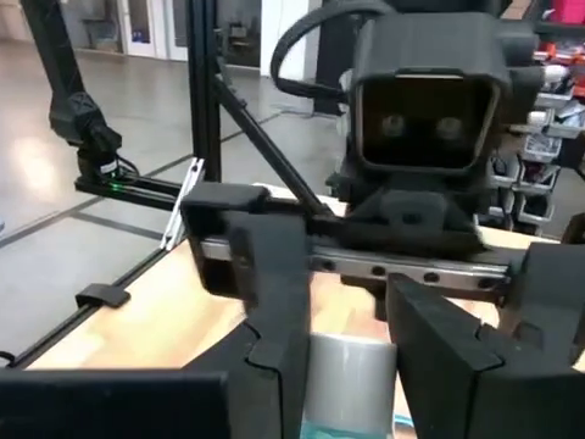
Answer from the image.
The distance from the camera to the spot at x=404, y=144 comes out to 14 cm.
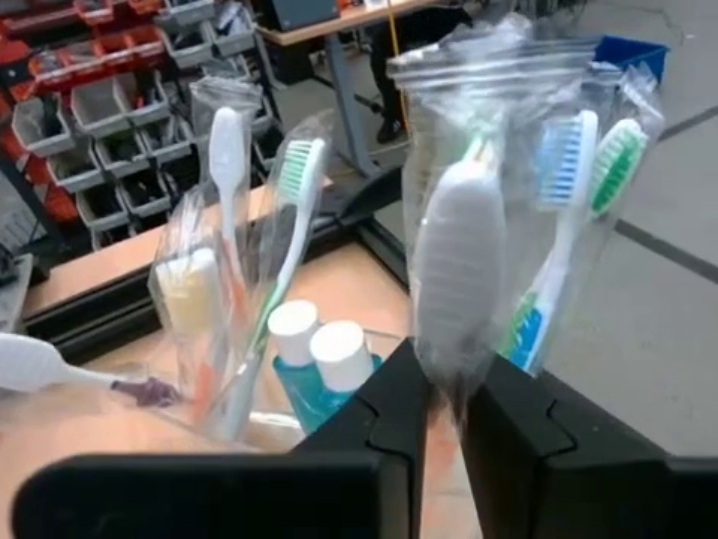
The distance from the camera to the spot at x=630, y=354 comes out to 125 cm.
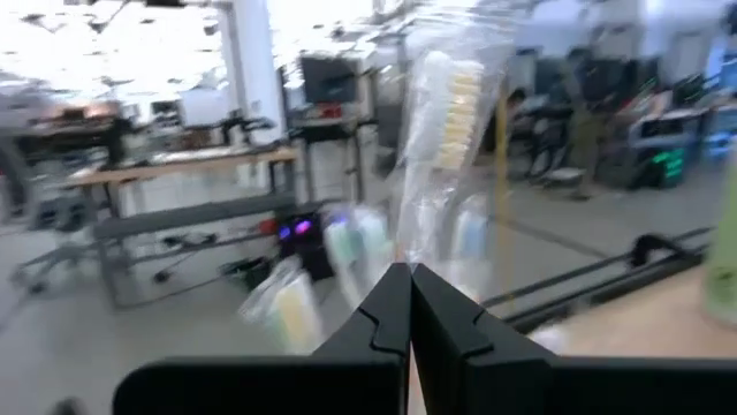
The distance from the camera to the spot at x=273, y=203 comes out to 245 cm.
